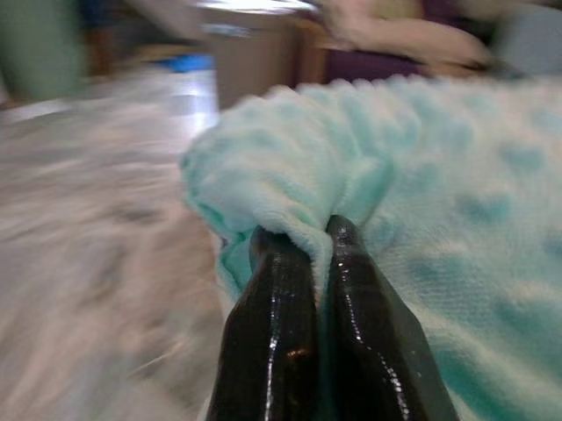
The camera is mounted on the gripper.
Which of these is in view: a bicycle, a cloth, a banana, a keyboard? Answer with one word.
Cloth
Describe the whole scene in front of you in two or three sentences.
I'm holding a soft, light turquoise cloth with a raised, dotted texture between two glossy black gripper fingers. To the left is a blurry grey and brown mottled surface. The background is out of focus, with a greyish bin-like object, a small bright blue item and some purple and beige shapes.
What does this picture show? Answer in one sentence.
My dark, shiny gripper fingers are pinching a fuzzy, light turquoise cloth, with a blurry room in the background.
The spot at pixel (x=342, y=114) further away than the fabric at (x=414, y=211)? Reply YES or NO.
YES
